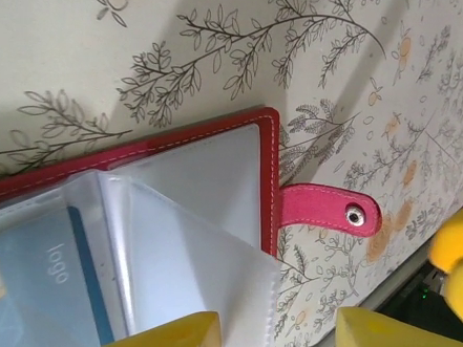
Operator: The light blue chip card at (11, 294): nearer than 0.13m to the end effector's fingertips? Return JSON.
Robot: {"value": true}
